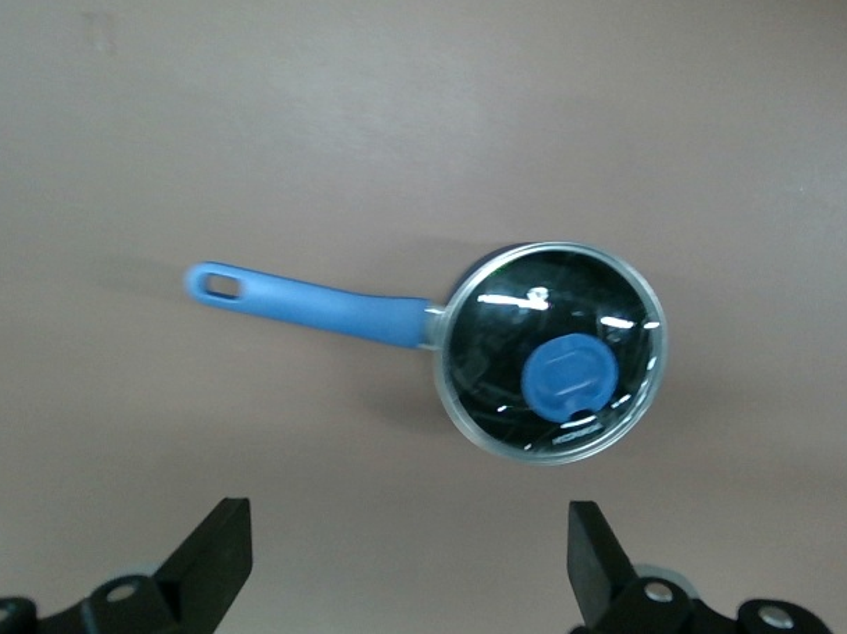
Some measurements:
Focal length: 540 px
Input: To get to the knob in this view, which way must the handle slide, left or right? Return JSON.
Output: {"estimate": "right"}
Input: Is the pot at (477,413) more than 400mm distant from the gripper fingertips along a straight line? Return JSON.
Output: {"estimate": false}
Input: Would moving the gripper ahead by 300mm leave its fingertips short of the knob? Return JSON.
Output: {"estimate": false}
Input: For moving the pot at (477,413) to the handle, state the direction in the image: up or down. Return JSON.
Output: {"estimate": "up"}
